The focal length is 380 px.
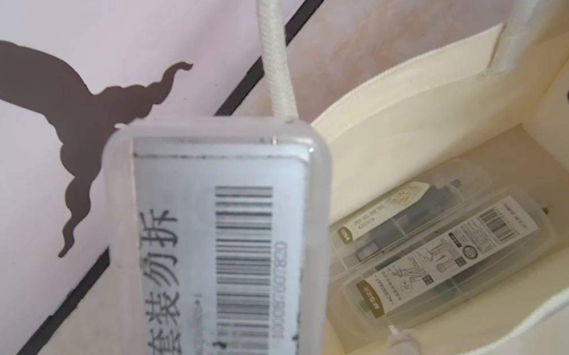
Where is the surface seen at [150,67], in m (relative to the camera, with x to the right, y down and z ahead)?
(-0.142, -0.108, 0.387)

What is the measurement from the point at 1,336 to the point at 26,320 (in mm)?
29

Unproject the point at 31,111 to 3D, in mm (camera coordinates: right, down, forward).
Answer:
(-231, -57, 315)

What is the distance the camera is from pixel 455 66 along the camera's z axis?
0.21 m

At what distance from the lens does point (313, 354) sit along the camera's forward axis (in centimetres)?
7.4

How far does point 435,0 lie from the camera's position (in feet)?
1.34

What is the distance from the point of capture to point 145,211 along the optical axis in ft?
0.21

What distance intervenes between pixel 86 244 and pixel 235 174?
0.42 metres

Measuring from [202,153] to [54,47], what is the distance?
0.33m

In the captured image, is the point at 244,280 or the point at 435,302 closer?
the point at 244,280

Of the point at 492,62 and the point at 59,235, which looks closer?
the point at 492,62

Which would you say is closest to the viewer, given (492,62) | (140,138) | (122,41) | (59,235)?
(140,138)

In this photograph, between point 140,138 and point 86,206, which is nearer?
point 140,138

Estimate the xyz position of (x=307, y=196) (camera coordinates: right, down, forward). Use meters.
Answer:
(0.003, 0.003, 0.067)

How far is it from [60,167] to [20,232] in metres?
0.08

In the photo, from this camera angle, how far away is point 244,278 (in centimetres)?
6.9

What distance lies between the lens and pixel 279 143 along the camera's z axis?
0.211 ft

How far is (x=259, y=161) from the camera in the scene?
64 millimetres

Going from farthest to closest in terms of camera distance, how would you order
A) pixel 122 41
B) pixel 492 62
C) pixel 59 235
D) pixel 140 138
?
pixel 59 235 → pixel 122 41 → pixel 492 62 → pixel 140 138

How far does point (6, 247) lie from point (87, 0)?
24.2 cm

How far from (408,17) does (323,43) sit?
3.20 inches

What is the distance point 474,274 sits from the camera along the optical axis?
26.5 cm

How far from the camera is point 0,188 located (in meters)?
0.32
